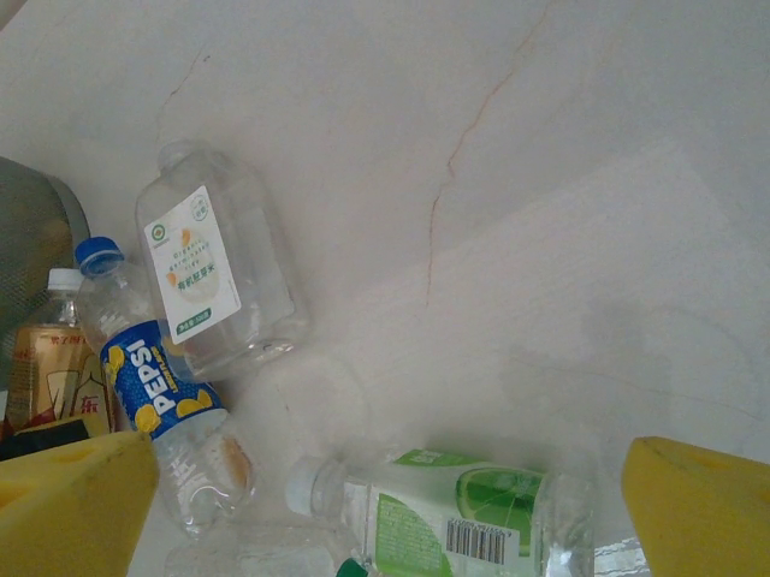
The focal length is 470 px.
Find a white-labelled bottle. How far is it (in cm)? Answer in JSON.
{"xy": [218, 277], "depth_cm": 28.8}
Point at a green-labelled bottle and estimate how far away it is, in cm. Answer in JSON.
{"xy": [457, 511], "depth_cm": 21.2}
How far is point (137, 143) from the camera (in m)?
0.406
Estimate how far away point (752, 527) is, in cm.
6.3
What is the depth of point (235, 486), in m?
0.302
